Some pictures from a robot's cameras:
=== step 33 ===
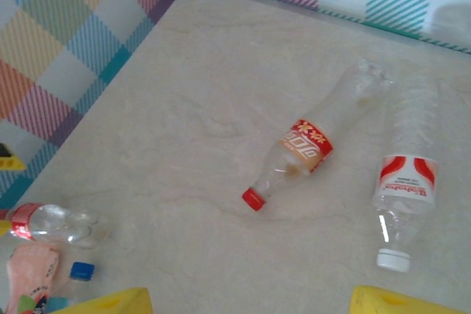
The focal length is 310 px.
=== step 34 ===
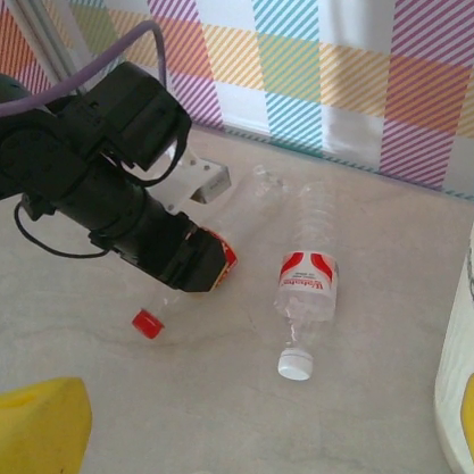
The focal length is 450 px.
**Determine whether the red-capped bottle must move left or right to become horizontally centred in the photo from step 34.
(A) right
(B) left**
A

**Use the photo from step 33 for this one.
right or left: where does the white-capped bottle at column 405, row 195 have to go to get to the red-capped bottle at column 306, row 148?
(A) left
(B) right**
A

